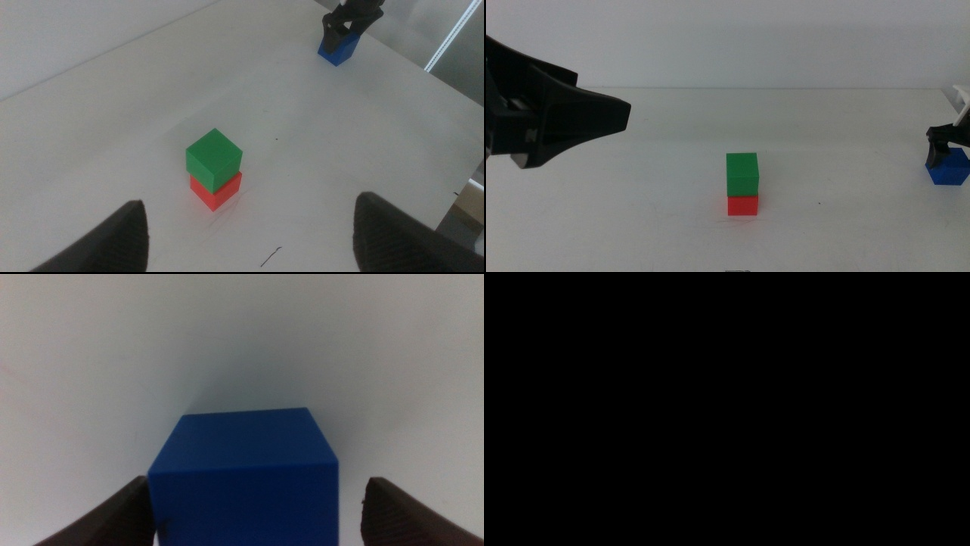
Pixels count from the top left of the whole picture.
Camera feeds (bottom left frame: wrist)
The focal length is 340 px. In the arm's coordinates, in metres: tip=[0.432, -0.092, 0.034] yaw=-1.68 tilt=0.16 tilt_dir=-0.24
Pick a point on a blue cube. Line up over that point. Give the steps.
Blue cube: pixel (242, 474)
Going straight down, the gripper lands at: (258, 504)
Error right in the image ≈ -0.005 m
Error up in the image ≈ 0.020 m
Image right, in the arm's axes = (cos(yaw), sin(yaw)) = (cos(-1.68), sin(-1.68)) = (-0.109, -0.994)
Image up, in the arm's axes = (-sin(yaw), cos(yaw)) = (0.994, -0.109)
Move = error right × image right + error up × image up = -0.005 × (-0.109, -0.994) + 0.020 × (0.994, -0.109) = (0.020, 0.003) m
Goal = tip + move = (0.432, -0.092) + (0.020, 0.003) = (0.452, -0.089) m
Length of the move = √(0.020² + 0.003²) = 0.02022 m
Lined up to begin with (within 0.02 m)? 0.02022 ≥ 0.02, so no
